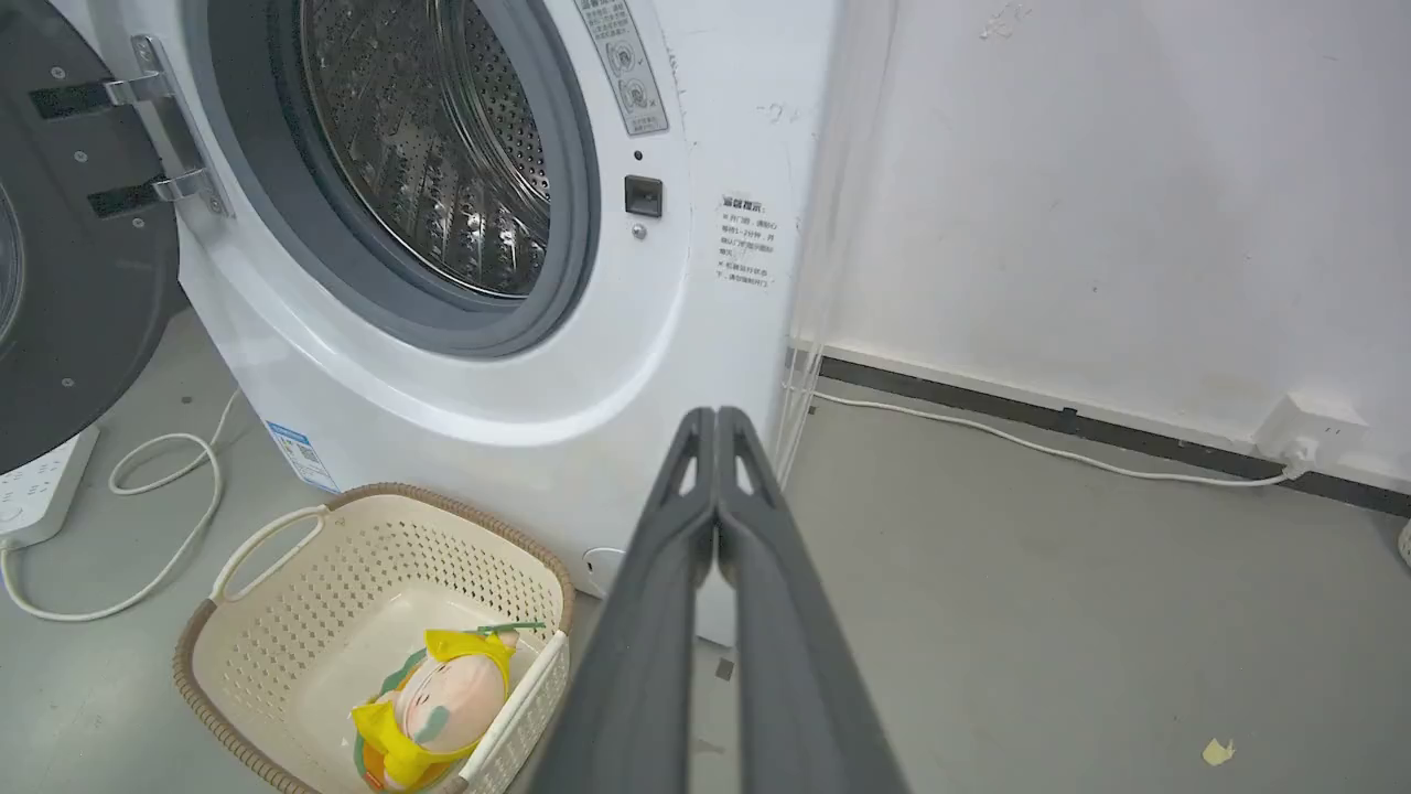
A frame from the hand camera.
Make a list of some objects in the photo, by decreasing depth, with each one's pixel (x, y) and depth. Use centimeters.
white washing machine: [494, 255], 53.0 cm
beige laundry basket: [276, 667], 51.2 cm
yellow plush toy: [430, 715], 39.7 cm

